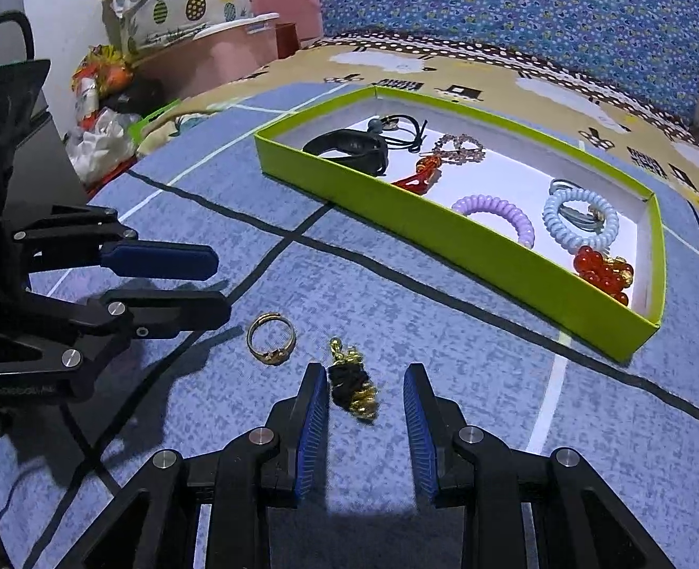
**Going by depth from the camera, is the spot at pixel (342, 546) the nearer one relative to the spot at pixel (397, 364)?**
yes

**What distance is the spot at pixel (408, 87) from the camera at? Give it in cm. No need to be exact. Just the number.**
57

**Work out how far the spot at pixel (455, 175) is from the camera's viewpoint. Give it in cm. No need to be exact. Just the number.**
22

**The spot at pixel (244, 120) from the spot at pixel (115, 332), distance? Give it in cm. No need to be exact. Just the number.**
32

